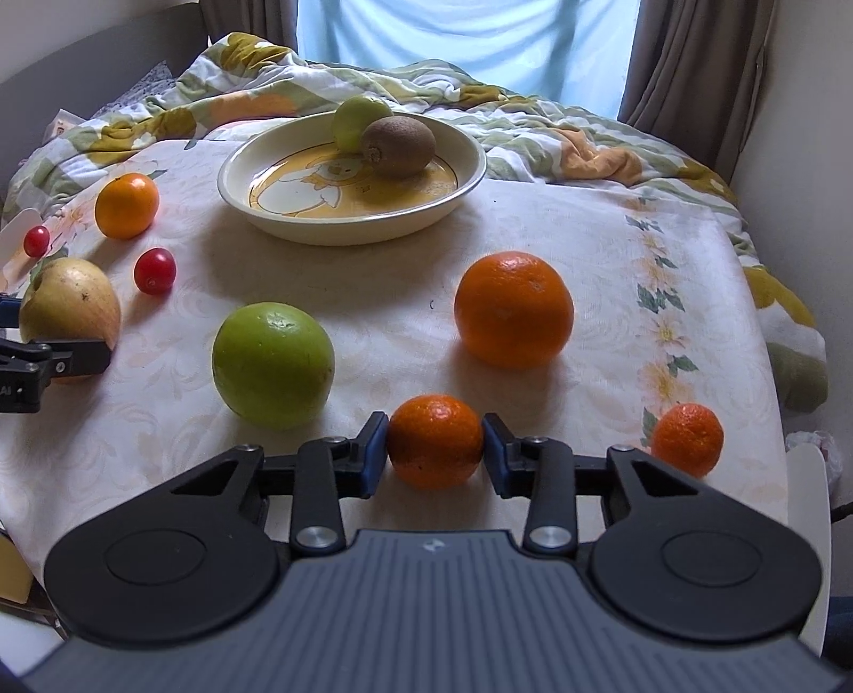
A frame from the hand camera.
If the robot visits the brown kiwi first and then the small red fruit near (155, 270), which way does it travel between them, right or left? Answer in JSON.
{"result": "left"}
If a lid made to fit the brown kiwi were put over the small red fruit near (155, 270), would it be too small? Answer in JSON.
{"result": "no"}
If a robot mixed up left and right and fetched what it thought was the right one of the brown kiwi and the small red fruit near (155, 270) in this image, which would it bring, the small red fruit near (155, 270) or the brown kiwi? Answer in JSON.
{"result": "the small red fruit"}
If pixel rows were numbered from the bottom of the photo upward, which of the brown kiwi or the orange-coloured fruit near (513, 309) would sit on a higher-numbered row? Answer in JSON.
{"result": "the brown kiwi"}
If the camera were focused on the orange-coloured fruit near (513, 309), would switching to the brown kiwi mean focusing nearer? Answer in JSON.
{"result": "no"}
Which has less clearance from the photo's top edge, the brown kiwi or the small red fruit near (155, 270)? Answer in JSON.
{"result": "the brown kiwi"}
